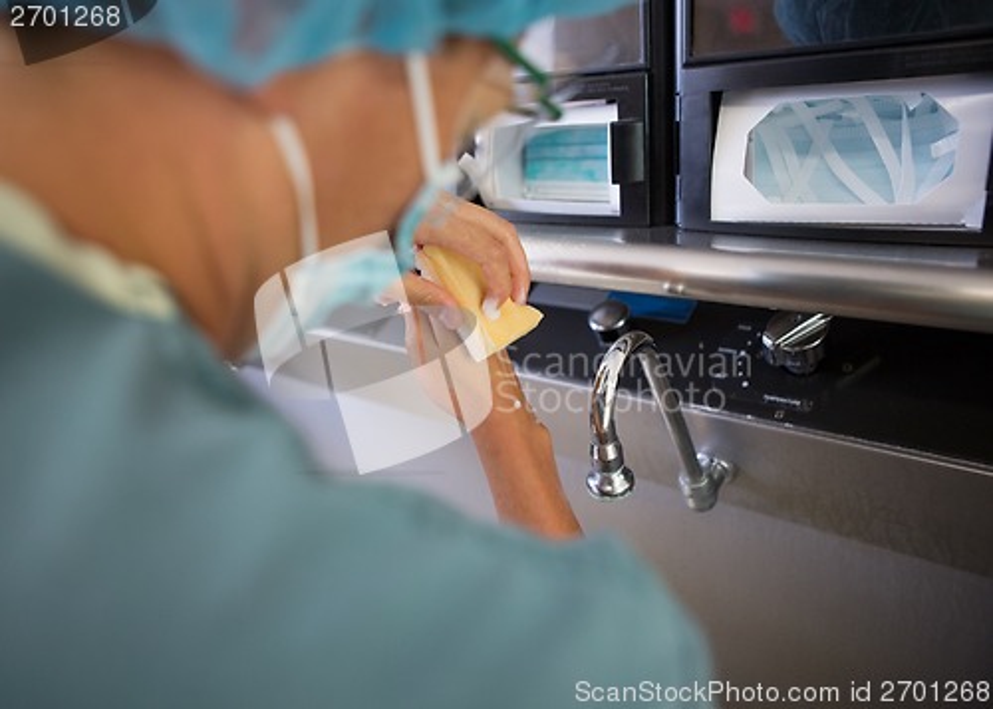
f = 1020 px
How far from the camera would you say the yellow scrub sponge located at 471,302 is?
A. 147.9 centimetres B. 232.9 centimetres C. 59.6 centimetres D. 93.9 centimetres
C
